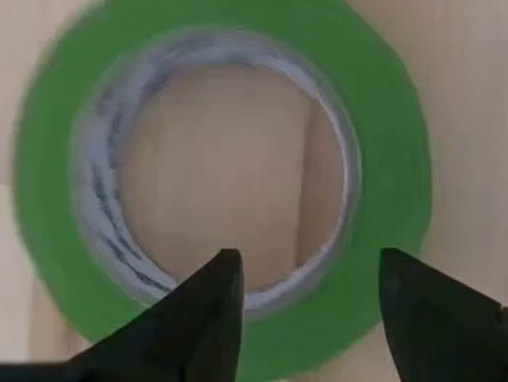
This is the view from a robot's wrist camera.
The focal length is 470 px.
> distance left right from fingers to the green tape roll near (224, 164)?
2.6 centimeters to the left
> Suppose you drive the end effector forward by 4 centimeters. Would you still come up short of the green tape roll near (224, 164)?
yes
